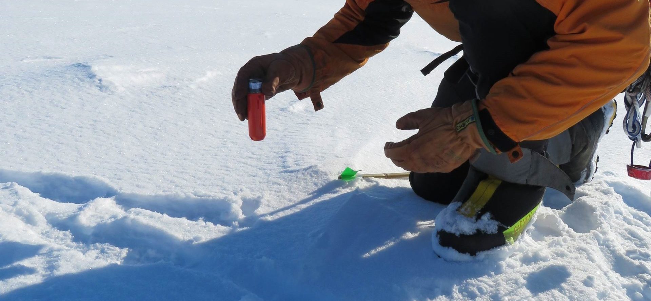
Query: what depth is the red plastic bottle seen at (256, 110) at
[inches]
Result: The depth is 58.2 inches.
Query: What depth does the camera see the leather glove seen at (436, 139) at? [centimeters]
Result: I'd say 130.6 centimeters.
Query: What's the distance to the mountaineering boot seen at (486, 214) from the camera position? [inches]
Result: Estimated at 56.3 inches.
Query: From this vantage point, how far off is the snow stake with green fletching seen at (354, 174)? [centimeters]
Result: It's about 172.9 centimeters away.
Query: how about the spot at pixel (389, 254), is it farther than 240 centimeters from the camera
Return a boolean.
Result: False
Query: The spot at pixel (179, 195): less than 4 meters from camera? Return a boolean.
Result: True
